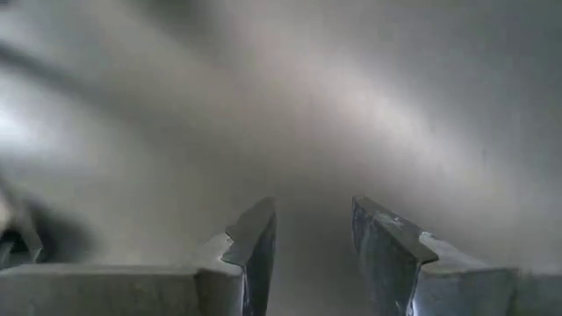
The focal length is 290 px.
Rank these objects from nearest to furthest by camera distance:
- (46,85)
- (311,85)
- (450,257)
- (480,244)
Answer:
(450,257) < (480,244) < (311,85) < (46,85)

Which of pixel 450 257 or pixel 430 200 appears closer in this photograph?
pixel 450 257

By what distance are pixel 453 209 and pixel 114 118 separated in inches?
10.47

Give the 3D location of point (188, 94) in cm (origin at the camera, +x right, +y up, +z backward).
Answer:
(-7.6, 5.3, -22.7)

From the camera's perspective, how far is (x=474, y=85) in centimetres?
17.0

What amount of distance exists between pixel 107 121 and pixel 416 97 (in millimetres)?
247

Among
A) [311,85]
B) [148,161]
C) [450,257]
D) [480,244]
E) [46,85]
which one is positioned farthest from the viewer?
[46,85]

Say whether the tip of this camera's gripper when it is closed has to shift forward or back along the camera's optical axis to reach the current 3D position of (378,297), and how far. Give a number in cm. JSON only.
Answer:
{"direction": "back", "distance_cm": 2.9}

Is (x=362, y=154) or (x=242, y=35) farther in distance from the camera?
(x=242, y=35)

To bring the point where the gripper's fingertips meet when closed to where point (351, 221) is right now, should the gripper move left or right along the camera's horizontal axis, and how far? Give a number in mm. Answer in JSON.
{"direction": "right", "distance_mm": 32}

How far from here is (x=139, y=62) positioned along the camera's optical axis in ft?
0.815

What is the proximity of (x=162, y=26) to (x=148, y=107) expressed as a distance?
0.244 ft

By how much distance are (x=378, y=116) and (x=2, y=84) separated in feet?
1.245

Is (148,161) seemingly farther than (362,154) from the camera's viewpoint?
Yes

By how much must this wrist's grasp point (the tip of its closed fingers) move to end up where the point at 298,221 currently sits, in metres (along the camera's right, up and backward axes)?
(-0.001, -0.021, -0.076)

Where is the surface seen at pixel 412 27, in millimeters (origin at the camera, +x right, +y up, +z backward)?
(85, 88, -186)

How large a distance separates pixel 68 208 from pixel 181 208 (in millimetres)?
115

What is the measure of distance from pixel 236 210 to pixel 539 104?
193 millimetres

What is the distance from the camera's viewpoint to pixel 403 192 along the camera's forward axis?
0.560ft

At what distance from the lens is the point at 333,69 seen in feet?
0.645

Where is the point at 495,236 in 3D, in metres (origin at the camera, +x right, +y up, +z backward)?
(0.116, -0.042, -0.154)

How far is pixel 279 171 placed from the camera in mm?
195

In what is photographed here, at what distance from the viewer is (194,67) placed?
0.230 metres

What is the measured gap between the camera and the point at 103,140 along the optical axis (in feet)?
0.804

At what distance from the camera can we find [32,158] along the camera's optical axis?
266mm

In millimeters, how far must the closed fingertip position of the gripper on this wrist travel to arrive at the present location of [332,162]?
81

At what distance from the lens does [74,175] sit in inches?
9.75
